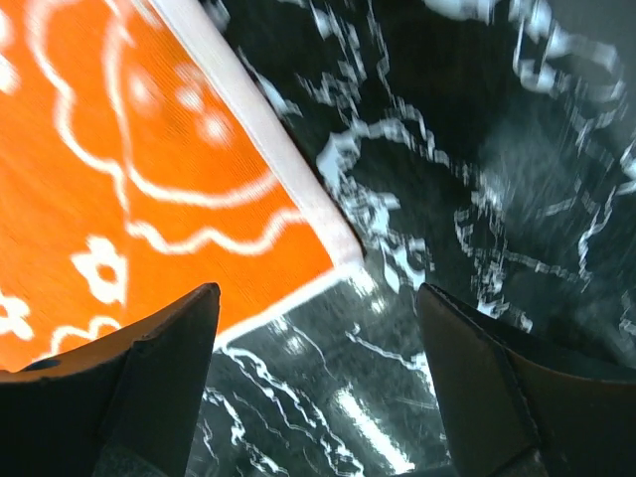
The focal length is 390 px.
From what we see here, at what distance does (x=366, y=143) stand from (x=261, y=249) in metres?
0.078

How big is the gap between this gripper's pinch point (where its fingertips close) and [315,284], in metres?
0.061

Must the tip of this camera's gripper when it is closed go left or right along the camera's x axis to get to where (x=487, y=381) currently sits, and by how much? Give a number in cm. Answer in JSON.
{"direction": "right", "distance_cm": 3.9}

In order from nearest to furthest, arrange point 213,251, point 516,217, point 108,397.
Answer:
point 108,397
point 516,217
point 213,251

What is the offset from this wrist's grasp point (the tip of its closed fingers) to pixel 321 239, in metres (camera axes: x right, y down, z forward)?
(0.001, -0.021, 0.048)

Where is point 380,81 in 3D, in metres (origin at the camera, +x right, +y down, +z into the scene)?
(0.024, -0.066, 0.160)

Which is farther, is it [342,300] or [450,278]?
[342,300]

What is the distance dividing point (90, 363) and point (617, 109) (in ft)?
0.616

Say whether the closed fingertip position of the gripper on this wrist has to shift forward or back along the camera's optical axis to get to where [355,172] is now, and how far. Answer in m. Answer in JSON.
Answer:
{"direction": "forward", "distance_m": 0.030}

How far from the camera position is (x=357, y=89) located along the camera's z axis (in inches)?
6.42

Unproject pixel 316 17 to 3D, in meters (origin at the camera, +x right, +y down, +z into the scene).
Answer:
(-0.002, -0.090, 0.154)

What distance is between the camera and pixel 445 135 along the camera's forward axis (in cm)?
16.4

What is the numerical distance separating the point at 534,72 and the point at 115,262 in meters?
0.236

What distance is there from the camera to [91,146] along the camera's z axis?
0.199 meters

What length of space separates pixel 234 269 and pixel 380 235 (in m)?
0.083

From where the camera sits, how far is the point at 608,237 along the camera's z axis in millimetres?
167

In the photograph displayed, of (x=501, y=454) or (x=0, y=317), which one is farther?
(x=0, y=317)

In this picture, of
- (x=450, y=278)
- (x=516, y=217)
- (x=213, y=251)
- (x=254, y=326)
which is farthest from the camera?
(x=254, y=326)

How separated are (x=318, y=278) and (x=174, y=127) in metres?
0.103

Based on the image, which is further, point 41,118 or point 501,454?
point 41,118

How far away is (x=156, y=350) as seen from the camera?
0.301 ft

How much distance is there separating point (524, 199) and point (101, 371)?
16.7 cm

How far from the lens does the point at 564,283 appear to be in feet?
0.596

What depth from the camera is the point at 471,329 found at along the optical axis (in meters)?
0.097

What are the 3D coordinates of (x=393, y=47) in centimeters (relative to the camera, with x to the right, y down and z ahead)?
(2.8, -7.7, 15.3)

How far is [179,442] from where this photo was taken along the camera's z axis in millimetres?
107

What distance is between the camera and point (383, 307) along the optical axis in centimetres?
21.0
